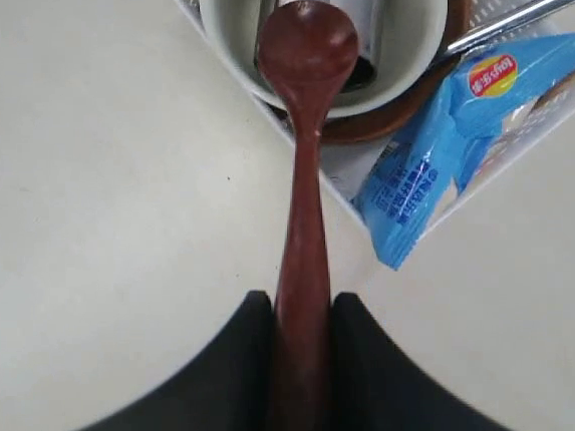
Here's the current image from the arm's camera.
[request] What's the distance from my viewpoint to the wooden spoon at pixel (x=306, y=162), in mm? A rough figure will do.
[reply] about 129 mm
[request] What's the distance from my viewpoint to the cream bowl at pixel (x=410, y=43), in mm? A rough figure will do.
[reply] about 256 mm
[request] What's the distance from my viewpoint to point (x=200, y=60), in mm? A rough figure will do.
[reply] about 343 mm
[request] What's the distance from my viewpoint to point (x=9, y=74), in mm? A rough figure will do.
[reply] about 339 mm
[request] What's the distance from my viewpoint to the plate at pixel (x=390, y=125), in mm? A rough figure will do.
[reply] about 305 mm
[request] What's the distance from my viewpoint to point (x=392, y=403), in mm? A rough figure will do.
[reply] about 71 mm
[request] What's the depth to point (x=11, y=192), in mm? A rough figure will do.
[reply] about 339 mm
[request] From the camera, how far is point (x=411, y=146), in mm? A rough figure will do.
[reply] about 237 mm
